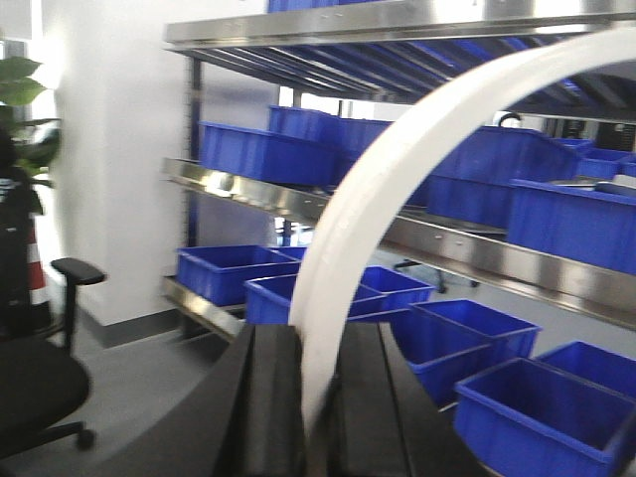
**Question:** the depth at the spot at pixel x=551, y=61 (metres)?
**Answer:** 0.10m.

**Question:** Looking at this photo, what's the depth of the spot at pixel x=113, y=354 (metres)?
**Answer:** 2.55m.

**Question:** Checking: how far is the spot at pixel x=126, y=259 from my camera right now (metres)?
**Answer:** 2.44m.

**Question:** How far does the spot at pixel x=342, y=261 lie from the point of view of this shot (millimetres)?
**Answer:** 93mm.

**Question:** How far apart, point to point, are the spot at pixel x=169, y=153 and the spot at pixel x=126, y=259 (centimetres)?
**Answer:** 57cm.

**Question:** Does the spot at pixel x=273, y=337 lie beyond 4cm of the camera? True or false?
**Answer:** True.

